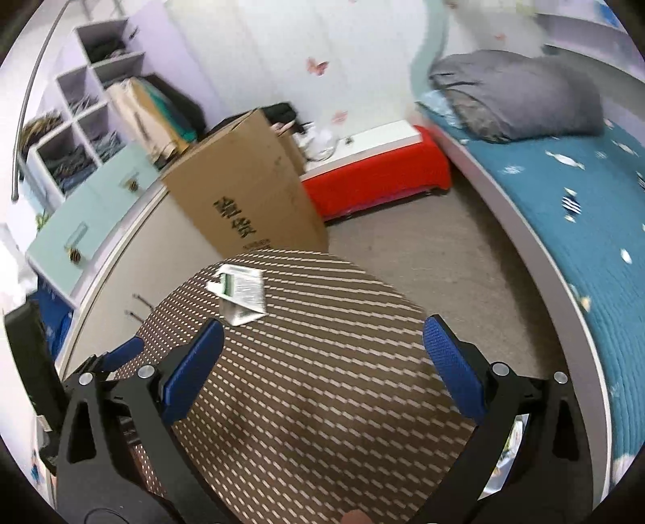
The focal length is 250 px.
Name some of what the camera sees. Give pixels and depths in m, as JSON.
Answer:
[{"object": "brown cardboard box", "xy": [246, 194], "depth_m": 0.941}]

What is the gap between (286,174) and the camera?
1.067m

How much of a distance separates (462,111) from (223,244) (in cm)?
122.8

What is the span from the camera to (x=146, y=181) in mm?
899

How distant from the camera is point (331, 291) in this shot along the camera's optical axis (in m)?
0.264

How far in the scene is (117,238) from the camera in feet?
2.417

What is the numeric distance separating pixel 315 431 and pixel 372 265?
104.4cm

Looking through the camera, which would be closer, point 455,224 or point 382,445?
point 382,445

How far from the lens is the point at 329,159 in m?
1.279

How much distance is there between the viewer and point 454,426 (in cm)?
12.5

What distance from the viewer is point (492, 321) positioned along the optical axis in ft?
2.423

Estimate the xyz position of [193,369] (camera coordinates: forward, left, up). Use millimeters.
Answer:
(73, 47, -44)

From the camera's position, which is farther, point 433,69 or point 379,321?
point 433,69

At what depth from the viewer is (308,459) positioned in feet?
0.480

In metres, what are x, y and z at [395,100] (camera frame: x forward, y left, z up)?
(1.250, -0.427, 0.883)

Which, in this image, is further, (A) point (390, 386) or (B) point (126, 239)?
(B) point (126, 239)

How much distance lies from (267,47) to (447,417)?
1606 mm

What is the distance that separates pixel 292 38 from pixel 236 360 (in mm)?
1500
